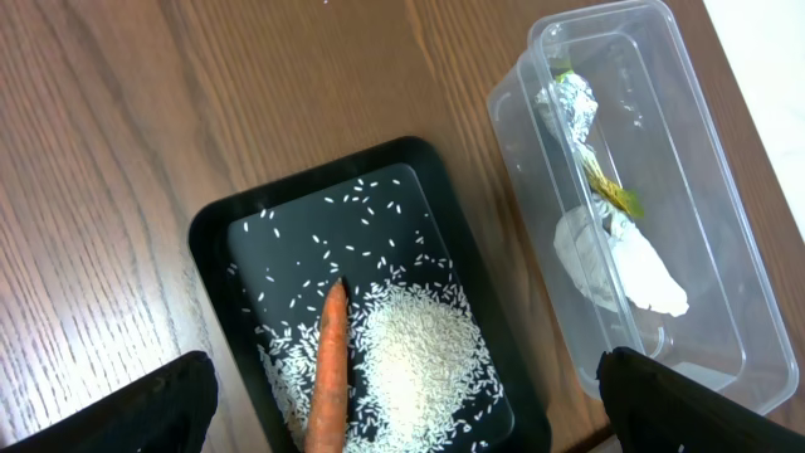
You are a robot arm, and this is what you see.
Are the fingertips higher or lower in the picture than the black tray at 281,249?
In the picture, the fingertips appear lower than the black tray at 281,249.
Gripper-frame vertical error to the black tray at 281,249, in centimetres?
Shift 7.9 cm down.
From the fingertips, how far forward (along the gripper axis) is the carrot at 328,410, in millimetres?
Around 128 mm forward.
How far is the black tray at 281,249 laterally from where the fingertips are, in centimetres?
About 9.3 cm to the left, I think.
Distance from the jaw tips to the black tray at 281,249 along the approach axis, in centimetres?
The black tray at 281,249: 19.8 cm.
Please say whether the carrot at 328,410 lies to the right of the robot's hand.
no
